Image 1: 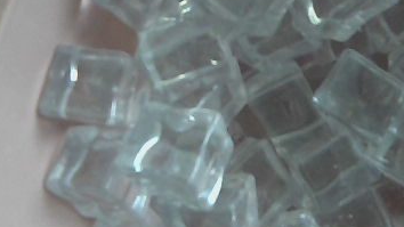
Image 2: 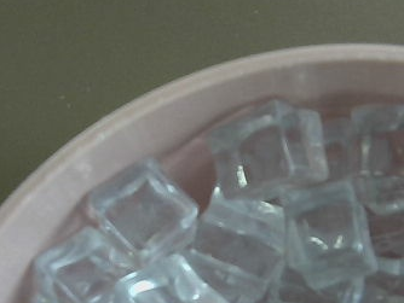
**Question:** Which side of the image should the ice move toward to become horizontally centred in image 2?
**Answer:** left

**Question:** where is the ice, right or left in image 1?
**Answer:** left

